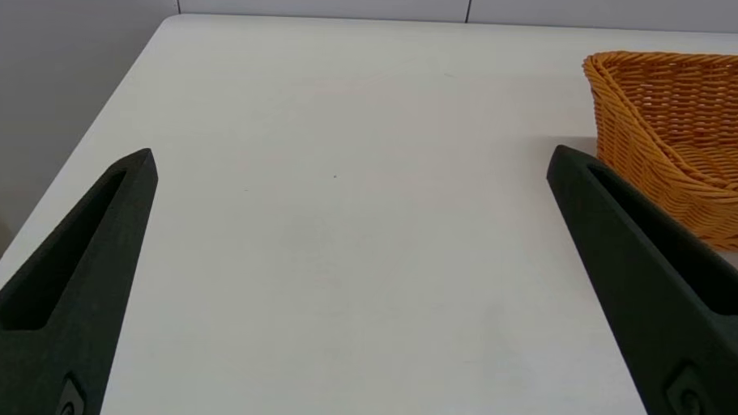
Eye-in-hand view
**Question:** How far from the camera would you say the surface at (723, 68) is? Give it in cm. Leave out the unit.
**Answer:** 47.4

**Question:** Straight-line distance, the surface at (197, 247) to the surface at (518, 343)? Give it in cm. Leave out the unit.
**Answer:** 22.3

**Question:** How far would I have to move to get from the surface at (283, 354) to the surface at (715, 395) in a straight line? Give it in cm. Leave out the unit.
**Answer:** 26.3

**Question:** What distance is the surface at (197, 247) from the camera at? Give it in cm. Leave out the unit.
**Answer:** 36.4

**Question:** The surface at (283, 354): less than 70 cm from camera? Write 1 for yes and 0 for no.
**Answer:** 1

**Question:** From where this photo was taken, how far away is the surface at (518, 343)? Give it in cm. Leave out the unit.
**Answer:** 33.9

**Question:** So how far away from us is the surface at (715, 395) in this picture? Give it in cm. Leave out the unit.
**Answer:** 7.7

